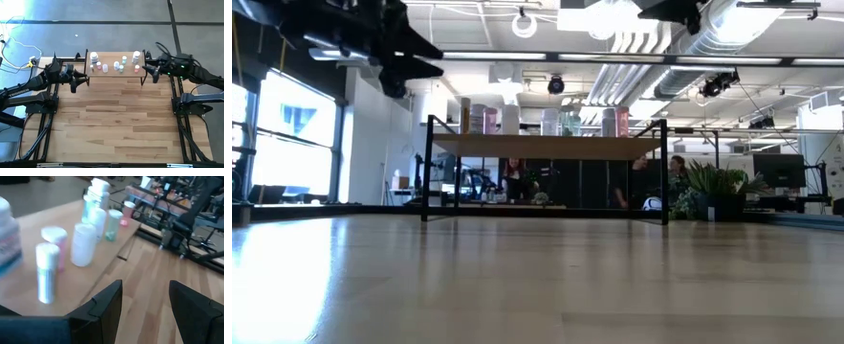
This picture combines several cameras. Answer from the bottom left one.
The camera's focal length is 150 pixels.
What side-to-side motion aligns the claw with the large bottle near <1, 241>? 14.8cm left
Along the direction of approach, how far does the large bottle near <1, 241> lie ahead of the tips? 5.5cm
